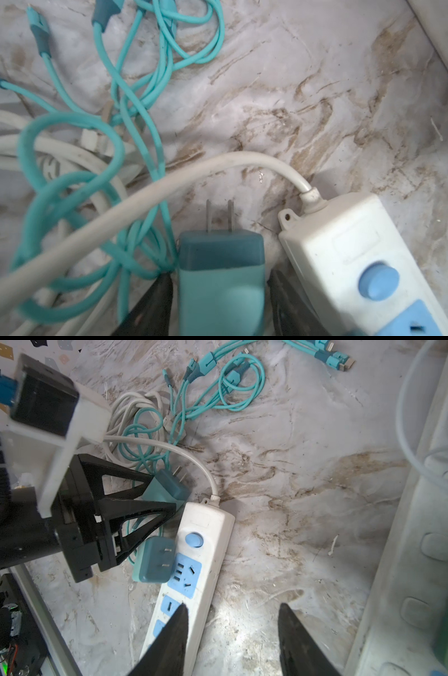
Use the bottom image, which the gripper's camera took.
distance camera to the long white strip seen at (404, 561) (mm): 126
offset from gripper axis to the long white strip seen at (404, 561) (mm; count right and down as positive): (115, -1)
